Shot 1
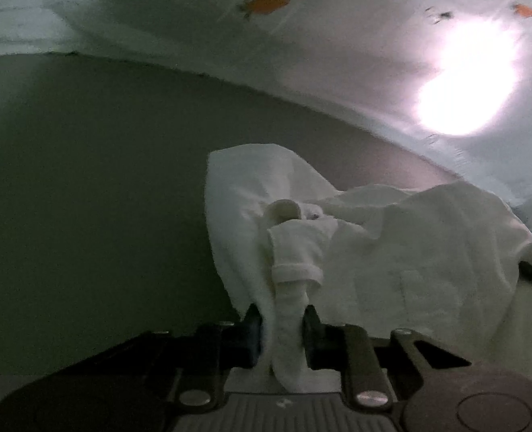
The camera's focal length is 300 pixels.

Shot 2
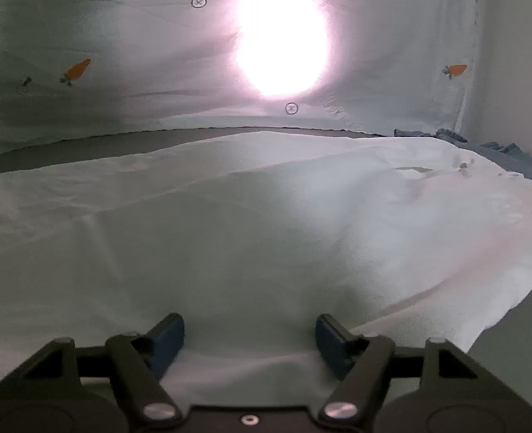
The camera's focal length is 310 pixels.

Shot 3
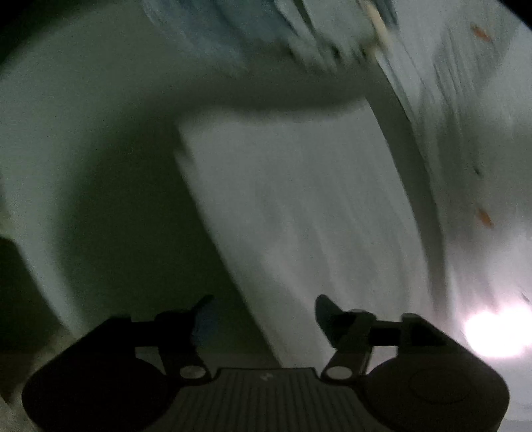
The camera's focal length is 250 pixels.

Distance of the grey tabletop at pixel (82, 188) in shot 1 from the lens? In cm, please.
27.2 cm
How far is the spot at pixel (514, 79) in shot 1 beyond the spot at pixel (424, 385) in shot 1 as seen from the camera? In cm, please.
37.0 cm
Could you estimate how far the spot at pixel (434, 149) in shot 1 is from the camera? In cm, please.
58.9 cm
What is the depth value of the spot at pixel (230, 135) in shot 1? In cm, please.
40.8 cm
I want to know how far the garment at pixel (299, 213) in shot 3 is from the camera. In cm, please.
24.0 cm
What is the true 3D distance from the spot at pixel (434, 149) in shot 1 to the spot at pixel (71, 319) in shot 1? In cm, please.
69.4 cm
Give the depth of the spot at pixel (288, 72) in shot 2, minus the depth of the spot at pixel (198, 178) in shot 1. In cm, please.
27.4 cm
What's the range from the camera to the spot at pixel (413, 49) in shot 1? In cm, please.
42.7 cm
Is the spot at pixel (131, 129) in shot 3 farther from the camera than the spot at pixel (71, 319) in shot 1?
nope
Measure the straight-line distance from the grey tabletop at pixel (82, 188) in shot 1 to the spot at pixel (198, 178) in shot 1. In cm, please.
13.0 cm
